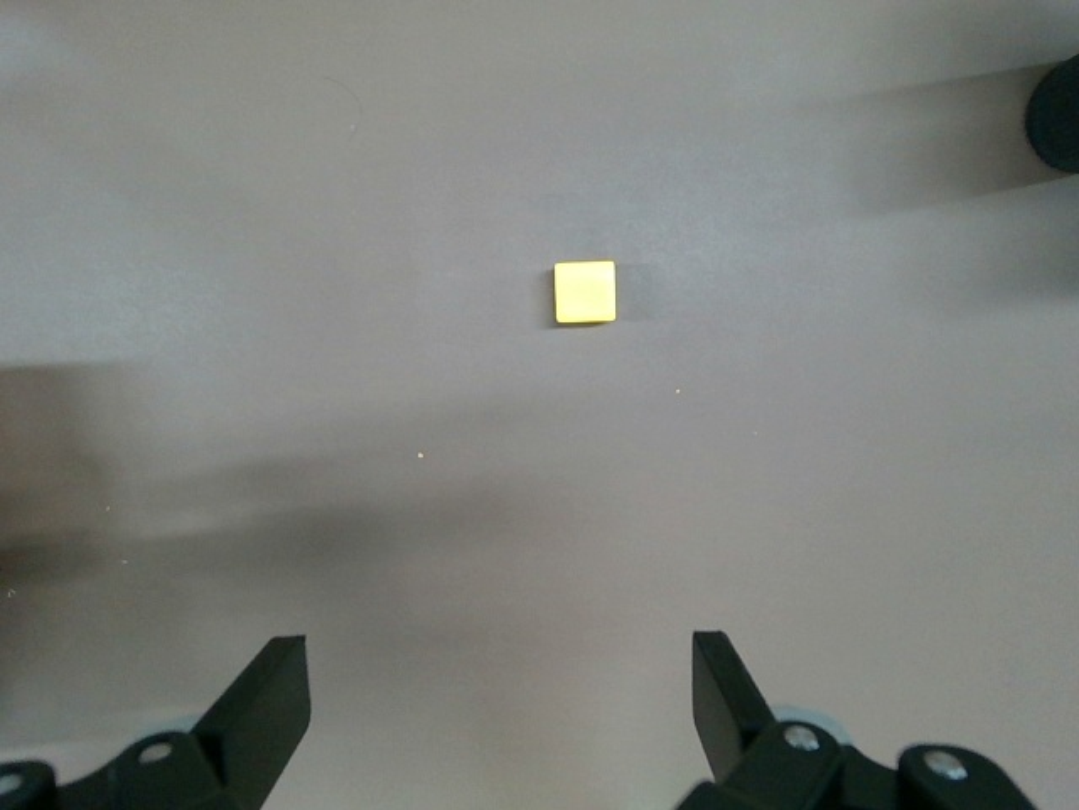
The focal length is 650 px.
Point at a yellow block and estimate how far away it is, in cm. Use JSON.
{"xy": [585, 292], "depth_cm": 54.6}
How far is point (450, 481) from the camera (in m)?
0.616
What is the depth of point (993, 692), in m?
0.631
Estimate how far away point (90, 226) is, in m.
0.590
